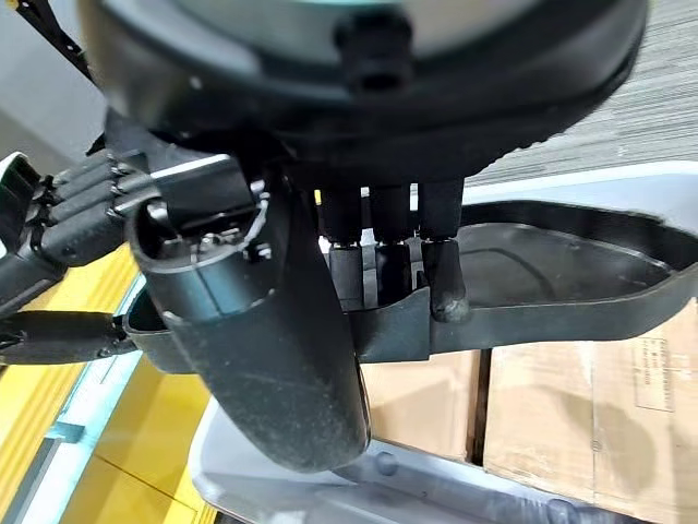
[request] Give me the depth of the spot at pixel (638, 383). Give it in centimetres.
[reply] 32.1 cm
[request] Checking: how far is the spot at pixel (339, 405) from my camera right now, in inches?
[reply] 2.9 in
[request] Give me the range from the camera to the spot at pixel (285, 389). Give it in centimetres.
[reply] 6.5 cm
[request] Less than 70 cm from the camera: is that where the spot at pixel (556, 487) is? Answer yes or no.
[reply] yes
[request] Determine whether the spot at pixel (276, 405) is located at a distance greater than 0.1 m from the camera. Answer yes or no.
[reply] no
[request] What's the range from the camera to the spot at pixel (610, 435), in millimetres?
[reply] 313 mm
